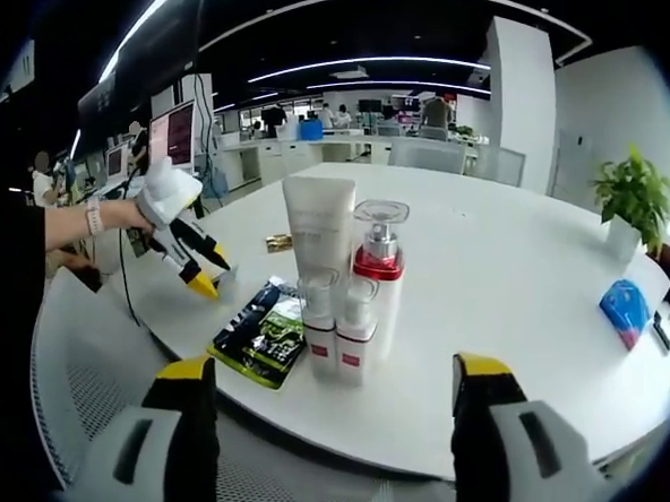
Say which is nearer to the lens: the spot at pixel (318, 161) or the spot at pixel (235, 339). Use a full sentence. In the comparison between the spot at pixel (318, 161) and the spot at pixel (235, 339), the closer to the camera is the spot at pixel (235, 339).
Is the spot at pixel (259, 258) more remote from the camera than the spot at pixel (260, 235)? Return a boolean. False
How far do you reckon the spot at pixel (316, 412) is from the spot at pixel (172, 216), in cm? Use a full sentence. The actual distance between the spot at pixel (316, 412) and the spot at pixel (172, 216) is close to 27 cm.
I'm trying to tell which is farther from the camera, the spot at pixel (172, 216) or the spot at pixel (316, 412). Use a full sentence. Of the spot at pixel (172, 216) and the spot at pixel (316, 412), the one with the larger depth is the spot at pixel (172, 216).
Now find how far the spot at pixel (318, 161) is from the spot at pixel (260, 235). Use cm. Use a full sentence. Measured in 3D, the distance from the spot at pixel (260, 235) to the spot at pixel (318, 161) is 263 cm.
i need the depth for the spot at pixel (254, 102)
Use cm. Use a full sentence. The z-distance from the camera to the spot at pixel (254, 102) is 483 cm.
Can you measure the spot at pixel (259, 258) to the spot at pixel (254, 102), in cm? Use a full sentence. The estimated distance from the spot at pixel (254, 102) to the spot at pixel (259, 258) is 604 cm.
